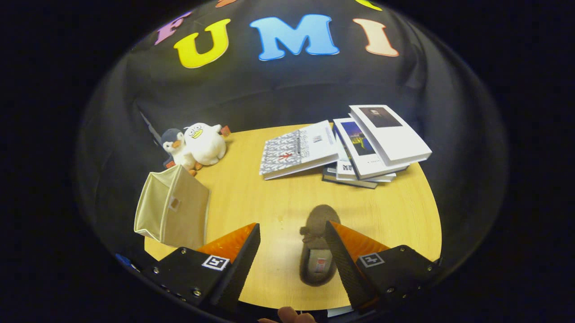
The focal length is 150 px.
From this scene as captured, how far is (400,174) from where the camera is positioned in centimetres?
40.1

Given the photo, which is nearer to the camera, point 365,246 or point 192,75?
point 365,246

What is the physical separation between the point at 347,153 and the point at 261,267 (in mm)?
437

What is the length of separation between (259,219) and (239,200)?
0.10 m

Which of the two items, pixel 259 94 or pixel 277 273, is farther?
pixel 259 94

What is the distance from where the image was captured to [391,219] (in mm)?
321

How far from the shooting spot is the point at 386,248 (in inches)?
3.01

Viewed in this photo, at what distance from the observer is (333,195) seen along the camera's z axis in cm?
40.5

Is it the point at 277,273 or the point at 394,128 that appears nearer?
the point at 277,273

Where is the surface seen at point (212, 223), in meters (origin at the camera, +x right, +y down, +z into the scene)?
(-0.260, 0.211, 0.403)

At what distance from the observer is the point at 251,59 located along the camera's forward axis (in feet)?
1.53

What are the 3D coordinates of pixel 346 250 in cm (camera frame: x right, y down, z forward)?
(4.0, 7.0, 8.6)

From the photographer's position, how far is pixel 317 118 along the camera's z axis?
71.7 cm

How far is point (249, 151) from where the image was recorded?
0.59m

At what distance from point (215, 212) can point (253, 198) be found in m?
0.15

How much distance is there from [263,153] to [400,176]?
0.48m

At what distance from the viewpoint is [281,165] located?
0.43 metres

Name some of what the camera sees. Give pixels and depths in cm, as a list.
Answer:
- wooden table (251, 197): 44.9 cm
- storage box (173, 211): 27.6 cm
